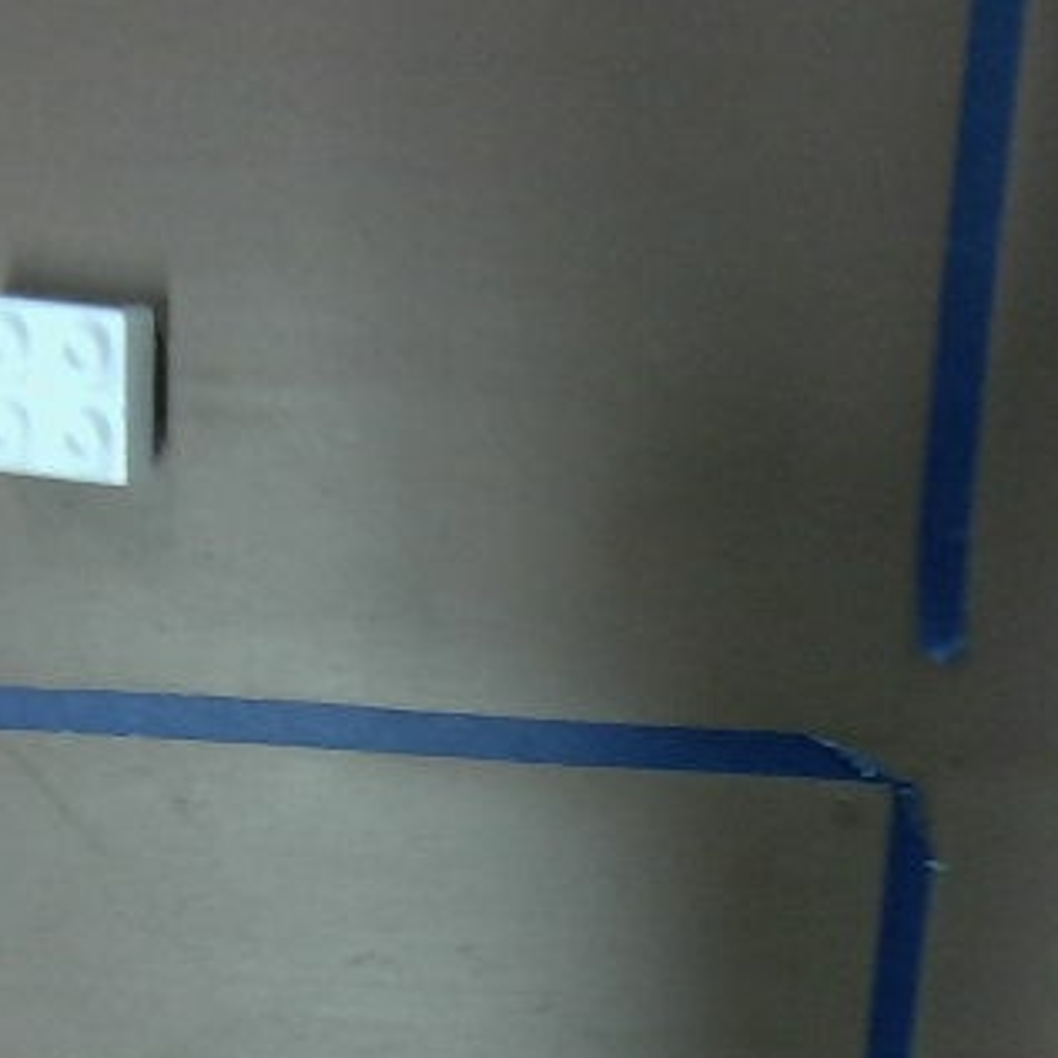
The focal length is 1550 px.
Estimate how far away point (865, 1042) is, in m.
0.353
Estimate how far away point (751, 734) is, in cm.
33.3
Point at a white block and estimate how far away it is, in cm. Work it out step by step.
Pixel: (58, 373)
Edge pixels: (56, 303), (56, 477)
Size in the image = 477 - 303 = 174 px
True size ≈ 3.3 cm
Depth = focal length × true size / size in the image = 1550 × 3.3 / 174 = 29.4 cm
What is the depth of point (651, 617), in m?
0.328
